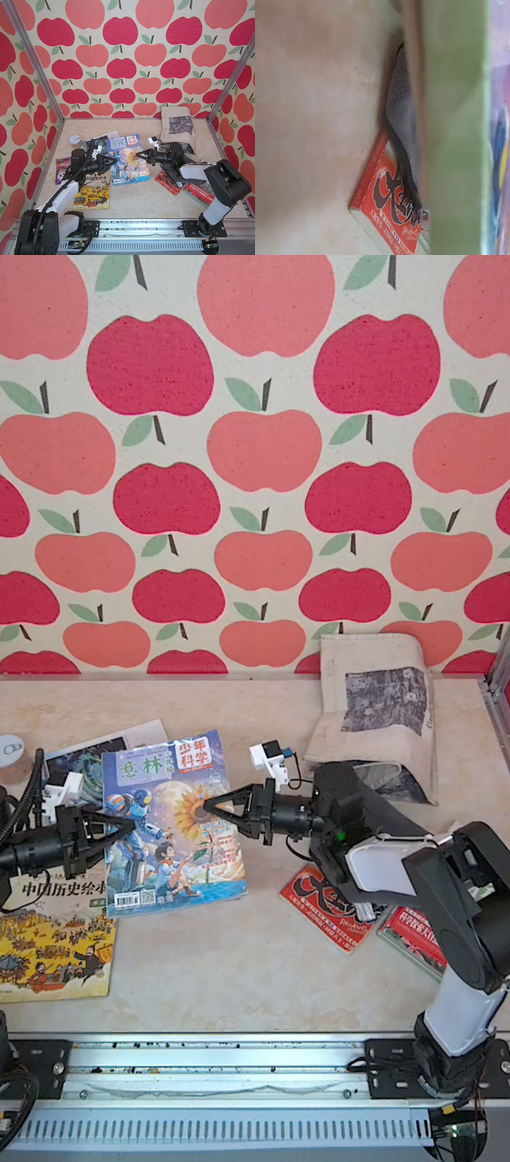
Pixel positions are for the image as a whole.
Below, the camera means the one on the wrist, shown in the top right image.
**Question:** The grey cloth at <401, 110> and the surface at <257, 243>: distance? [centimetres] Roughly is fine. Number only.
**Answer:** 20

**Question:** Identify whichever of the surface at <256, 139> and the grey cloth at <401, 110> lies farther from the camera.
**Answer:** grey cloth at <401, 110>

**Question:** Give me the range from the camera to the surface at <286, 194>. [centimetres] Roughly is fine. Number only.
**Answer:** 29

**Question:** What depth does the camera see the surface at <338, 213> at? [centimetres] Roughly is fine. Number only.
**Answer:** 35

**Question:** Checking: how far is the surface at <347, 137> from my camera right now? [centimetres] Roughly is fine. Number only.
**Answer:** 36

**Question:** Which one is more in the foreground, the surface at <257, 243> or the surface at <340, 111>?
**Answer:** surface at <257, 243>

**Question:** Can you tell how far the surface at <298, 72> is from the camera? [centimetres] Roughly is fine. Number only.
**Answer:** 30

